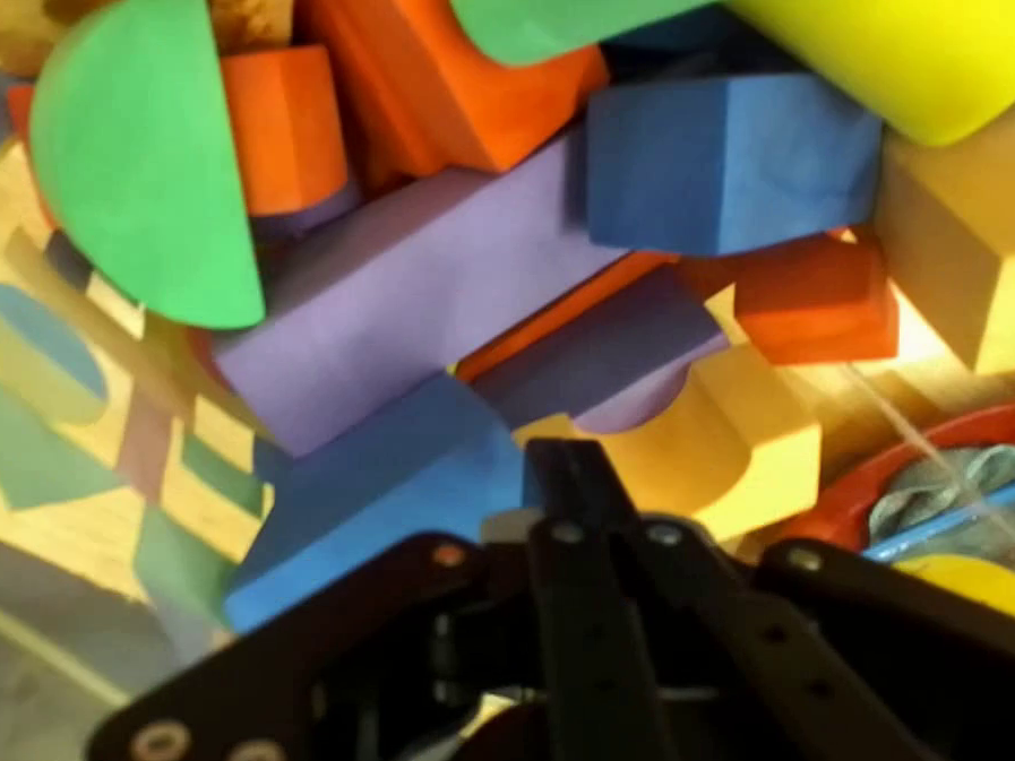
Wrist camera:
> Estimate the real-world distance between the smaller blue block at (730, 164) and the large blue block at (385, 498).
4.3 in
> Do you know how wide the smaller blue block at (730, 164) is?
1.5 in
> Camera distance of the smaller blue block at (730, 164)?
7.3 in
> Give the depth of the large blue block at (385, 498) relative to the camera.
7.7 in
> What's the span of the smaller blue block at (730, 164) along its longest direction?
2.9 in
